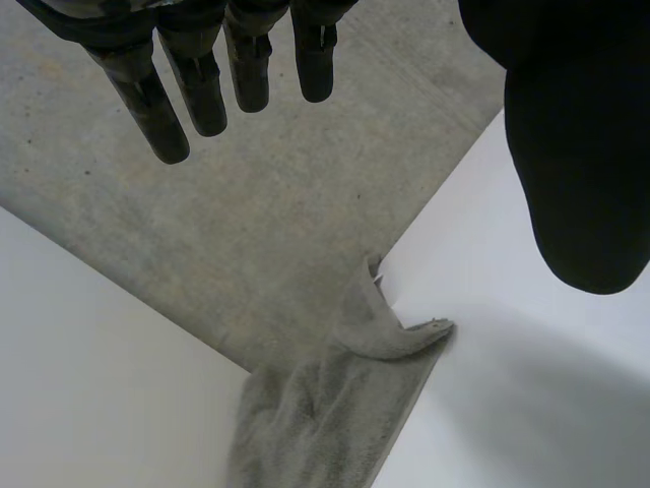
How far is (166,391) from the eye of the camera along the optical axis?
1.721 ft

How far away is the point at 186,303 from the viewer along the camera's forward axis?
67.6 centimetres

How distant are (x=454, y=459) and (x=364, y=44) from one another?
0.590 meters

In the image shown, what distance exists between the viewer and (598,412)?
0.681 feet

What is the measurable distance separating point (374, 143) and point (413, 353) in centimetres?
38.6

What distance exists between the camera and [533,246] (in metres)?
0.341

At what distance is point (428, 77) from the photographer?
0.647m

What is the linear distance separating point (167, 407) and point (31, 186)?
41.6 centimetres

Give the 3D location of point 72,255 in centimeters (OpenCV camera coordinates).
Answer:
(-40.5, 1.3, 63.2)

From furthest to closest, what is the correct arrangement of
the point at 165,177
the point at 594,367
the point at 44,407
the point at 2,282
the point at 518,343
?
the point at 165,177 → the point at 2,282 → the point at 44,407 → the point at 518,343 → the point at 594,367

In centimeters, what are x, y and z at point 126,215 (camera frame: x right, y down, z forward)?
(-32.3, -5.3, 64.3)

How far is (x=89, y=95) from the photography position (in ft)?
1.991

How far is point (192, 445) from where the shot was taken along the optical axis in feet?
1.517

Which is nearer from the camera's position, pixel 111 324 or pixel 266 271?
pixel 111 324

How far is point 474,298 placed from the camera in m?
0.366

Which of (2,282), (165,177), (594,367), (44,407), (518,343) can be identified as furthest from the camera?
(165,177)

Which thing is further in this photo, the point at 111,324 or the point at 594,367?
the point at 111,324

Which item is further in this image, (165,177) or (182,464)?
(165,177)

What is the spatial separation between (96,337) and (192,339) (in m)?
0.156

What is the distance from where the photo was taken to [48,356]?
0.459m

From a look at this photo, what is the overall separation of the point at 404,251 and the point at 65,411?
47.3 centimetres

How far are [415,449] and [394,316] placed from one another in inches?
7.50

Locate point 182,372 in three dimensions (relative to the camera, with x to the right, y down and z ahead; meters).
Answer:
(-0.210, 0.183, 0.581)
